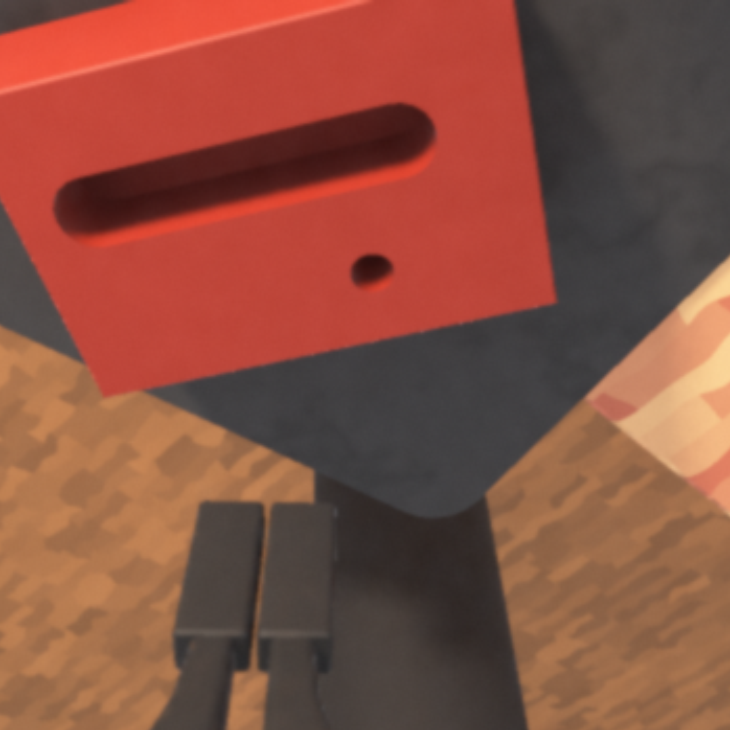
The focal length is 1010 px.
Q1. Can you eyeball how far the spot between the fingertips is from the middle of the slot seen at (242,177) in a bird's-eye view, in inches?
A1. 0.8

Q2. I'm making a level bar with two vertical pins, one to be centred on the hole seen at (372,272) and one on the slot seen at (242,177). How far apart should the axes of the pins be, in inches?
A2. 1.3

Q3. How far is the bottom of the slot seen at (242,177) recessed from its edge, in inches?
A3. 0.8

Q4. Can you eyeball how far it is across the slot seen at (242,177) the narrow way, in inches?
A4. 0.6

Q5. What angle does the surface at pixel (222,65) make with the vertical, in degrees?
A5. 90

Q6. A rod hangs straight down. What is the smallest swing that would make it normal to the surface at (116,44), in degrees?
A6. 90

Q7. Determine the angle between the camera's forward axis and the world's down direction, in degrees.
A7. 38

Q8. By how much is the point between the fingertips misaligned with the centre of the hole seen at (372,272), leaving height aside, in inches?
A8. 0.7

